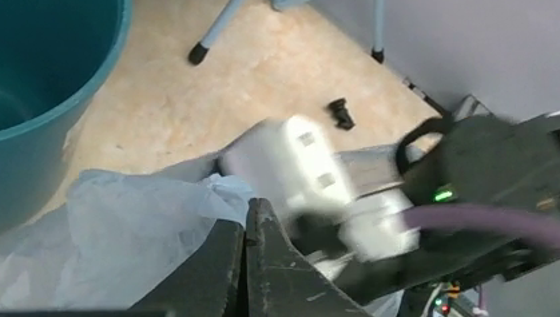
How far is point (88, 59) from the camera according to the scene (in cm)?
45.8

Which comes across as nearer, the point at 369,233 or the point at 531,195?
the point at 369,233

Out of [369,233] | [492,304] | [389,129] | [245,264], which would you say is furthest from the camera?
[389,129]

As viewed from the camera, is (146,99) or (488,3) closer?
(146,99)

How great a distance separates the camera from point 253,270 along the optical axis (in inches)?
3.92

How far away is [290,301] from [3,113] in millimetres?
599

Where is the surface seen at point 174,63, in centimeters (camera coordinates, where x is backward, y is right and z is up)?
(-71.7, -13.4, 11.9)

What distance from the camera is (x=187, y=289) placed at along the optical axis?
0.088 m

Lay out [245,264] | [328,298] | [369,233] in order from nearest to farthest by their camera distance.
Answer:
[328,298], [245,264], [369,233]

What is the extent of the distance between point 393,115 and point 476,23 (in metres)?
0.170

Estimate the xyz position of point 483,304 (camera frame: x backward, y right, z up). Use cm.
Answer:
(-73.4, 25.0, -18.0)

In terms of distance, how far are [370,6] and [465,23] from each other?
0.134 metres

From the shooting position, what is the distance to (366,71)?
0.841m

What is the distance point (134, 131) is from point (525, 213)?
484mm

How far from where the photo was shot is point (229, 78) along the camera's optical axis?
74.1 cm

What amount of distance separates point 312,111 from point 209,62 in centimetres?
15.0

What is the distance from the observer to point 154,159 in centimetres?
65.0

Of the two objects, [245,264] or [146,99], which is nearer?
[245,264]

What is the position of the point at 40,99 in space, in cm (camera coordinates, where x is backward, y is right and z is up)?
(-58.9, -25.1, 6.1)

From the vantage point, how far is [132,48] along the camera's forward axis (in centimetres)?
70.2

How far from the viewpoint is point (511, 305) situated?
29.65 inches

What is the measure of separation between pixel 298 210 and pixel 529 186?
115 millimetres

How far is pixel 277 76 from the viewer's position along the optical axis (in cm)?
77.3
